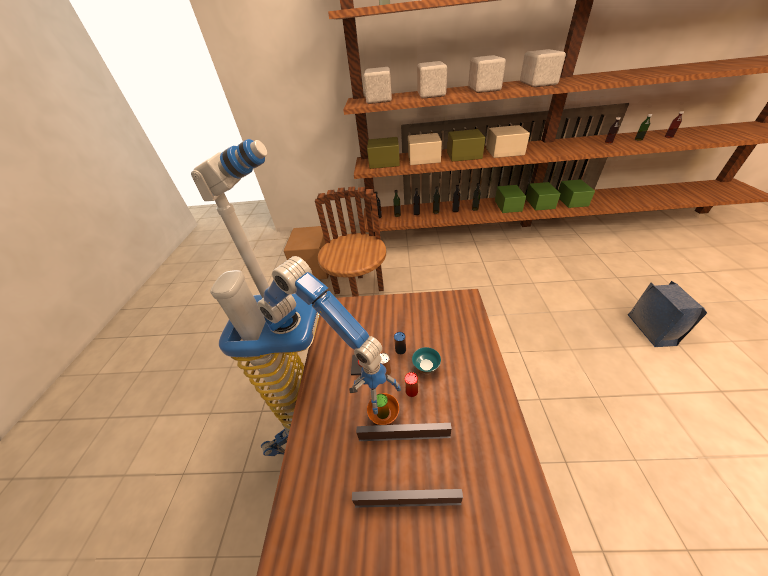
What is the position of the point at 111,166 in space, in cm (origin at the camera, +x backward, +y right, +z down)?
(-318.9, -294.8, -131.4)

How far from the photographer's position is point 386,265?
3.35 m

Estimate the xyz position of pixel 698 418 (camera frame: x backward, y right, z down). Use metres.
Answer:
(-1.888, 2.014, 0.836)

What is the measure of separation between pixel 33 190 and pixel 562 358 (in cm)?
455.6

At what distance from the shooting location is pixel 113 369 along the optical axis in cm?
258.7

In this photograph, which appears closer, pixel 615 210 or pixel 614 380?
pixel 614 380

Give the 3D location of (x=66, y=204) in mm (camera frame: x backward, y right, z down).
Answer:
(-2728, -2938, -773)

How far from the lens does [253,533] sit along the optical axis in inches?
64.84

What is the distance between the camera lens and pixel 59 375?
258.5 centimetres

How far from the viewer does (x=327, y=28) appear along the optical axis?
8.889ft

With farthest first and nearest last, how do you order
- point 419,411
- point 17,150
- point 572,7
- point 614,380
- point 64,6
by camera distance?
1. point 64,6
2. point 572,7
3. point 17,150
4. point 614,380
5. point 419,411

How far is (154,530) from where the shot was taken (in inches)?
66.80

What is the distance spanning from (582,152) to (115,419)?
452.8 centimetres

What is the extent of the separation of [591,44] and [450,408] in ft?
11.87

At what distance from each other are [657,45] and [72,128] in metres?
5.63

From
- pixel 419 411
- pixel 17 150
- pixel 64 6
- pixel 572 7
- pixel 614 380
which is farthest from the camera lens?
pixel 64 6

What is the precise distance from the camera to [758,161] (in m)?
3.51

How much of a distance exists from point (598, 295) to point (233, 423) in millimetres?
3269

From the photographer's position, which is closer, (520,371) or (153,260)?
(520,371)

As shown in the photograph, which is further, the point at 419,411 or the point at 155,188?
the point at 155,188

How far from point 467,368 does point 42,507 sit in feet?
8.99

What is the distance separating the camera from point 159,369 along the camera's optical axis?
254.4cm

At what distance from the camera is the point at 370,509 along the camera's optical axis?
3.366 feet
